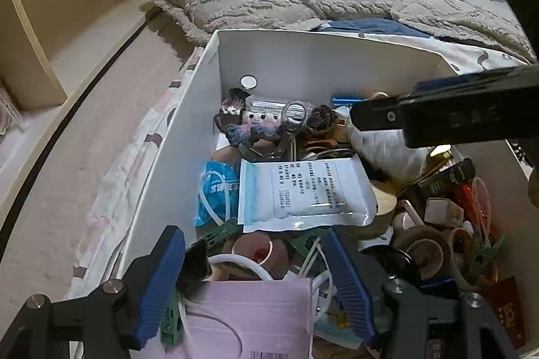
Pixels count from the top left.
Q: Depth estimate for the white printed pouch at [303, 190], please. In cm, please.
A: 19.5cm
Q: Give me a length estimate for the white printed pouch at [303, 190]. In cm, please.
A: 9.7cm
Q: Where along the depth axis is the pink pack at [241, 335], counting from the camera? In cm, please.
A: 13.4cm
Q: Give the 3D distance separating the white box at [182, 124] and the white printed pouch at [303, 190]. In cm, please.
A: 9.5cm
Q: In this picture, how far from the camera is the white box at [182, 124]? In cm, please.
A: 18.7cm
